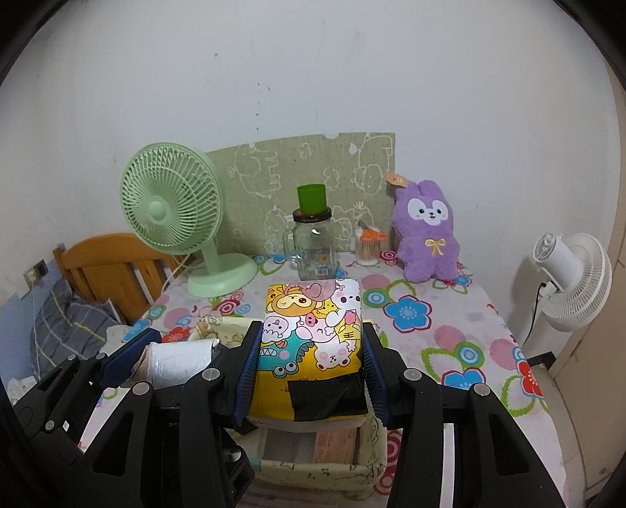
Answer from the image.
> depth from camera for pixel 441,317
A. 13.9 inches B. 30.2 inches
A
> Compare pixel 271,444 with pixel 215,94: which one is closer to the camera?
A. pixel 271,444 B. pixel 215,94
A
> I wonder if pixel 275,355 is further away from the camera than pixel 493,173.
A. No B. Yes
A
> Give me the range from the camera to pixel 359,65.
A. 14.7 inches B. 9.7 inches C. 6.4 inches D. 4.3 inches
A
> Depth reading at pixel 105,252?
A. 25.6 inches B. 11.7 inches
A
